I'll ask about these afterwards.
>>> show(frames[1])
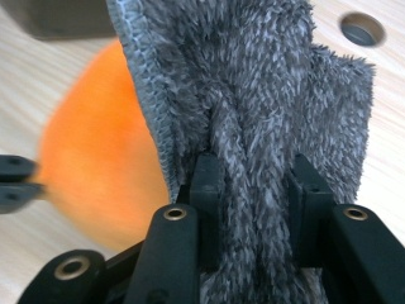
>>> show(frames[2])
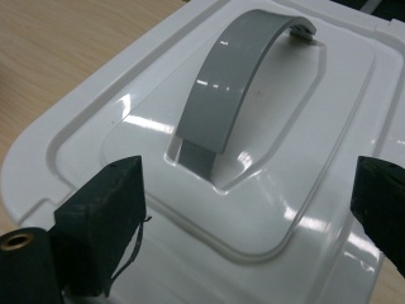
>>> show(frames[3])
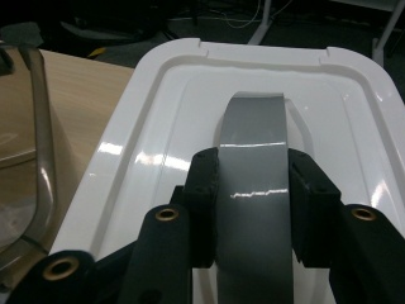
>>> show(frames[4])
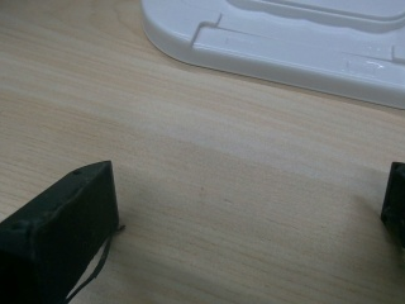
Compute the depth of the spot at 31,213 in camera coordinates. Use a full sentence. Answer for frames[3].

The distance between the lens and the spot at 31,213 is 303 mm.

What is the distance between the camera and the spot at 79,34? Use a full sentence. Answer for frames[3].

The image puts the spot at 79,34 at a depth of 1720 mm.

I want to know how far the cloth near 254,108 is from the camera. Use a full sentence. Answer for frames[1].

Relative to the camera, the cloth near 254,108 sits at a depth of 89 mm.

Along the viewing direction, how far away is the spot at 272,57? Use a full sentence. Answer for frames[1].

The spot at 272,57 appears at a camera distance of 89 mm.

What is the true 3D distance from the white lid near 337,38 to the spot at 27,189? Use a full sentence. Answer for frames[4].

The distance from the white lid near 337,38 to the spot at 27,189 is 145 mm.

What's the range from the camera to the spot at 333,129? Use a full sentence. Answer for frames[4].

The camera is separated from the spot at 333,129 by 110 mm.

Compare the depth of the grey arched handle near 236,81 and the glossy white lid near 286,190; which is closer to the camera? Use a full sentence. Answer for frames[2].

Of the grey arched handle near 236,81 and the glossy white lid near 286,190, the shallower in depth is the grey arched handle.

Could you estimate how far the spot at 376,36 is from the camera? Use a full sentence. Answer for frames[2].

The spot at 376,36 lies at roughly 284 mm from the camera.

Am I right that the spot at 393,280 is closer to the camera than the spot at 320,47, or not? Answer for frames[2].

Yes

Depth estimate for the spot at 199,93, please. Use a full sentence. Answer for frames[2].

The estimated depth of the spot at 199,93 from the camera is 178 mm.

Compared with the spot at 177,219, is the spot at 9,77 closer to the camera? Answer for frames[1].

No

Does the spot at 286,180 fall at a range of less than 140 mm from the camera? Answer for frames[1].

Yes

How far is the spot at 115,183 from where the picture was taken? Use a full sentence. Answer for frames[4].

In camera coordinates, the spot at 115,183 has a depth of 105 mm.

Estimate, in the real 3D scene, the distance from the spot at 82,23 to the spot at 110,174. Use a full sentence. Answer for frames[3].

The distance from the spot at 82,23 to the spot at 110,174 is 1883 mm.

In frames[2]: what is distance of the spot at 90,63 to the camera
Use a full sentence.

Relative to the camera, the spot at 90,63 sits at a depth of 358 mm.

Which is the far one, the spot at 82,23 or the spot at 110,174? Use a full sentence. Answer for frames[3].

Between the spot at 82,23 and the spot at 110,174, the one lying at greater depth is the spot at 82,23.

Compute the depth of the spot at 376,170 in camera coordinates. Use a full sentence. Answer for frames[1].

The distance from the camera to the spot at 376,170 is 212 mm.

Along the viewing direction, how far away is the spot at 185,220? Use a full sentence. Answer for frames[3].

The camera's distance to the spot at 185,220 comes out to 68 mm.

